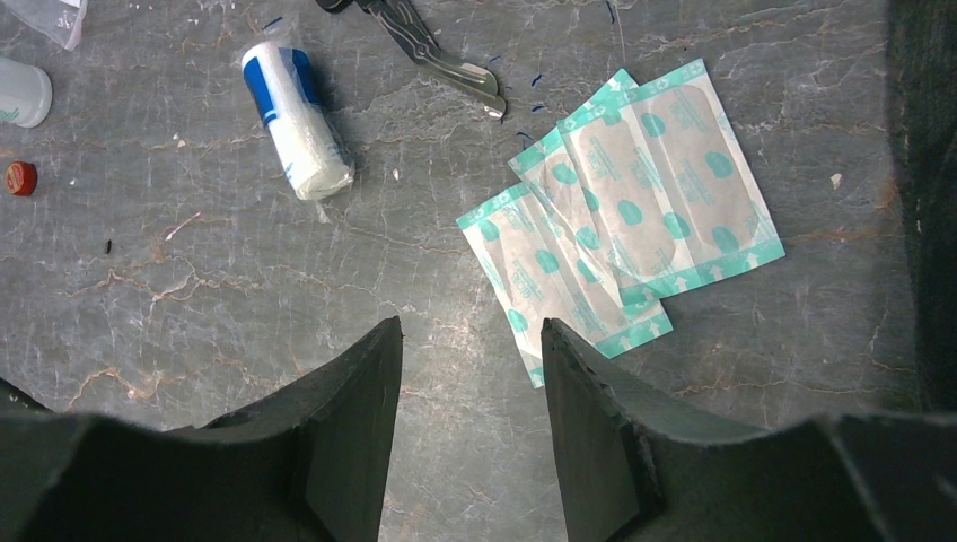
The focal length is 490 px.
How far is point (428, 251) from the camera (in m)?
0.242
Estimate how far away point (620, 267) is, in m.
0.205
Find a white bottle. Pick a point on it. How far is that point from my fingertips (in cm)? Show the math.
Where the fingertips would meet: at (470, 327), depth ~ 15.0 cm
White bottle: at (25, 81), depth ~ 34.7 cm
Ahead = object depth - fingertip depth = 34.7 - 15.0 = 19.7 cm
Right of the fingertips ~ -32.1 cm
Down from the fingertips ~ -15.3 cm
Total distance = sqrt(ahead**2 + right**2 + down**2) = sqrt(19.7**2 + (-32.1)**2 + (-15.3)**2) = 40.7 cm
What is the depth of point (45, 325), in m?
0.353
